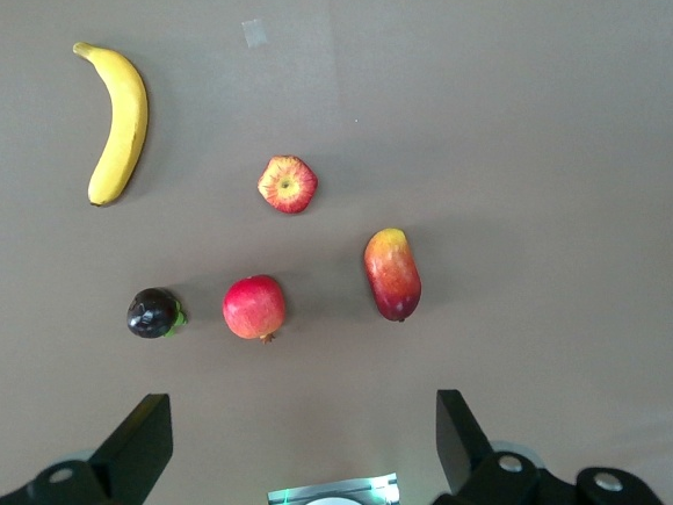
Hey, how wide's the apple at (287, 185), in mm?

61 mm

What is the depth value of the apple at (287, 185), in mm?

519 mm

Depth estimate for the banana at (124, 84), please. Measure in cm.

51.9 cm

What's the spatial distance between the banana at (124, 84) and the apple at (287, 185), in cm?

22.3 cm

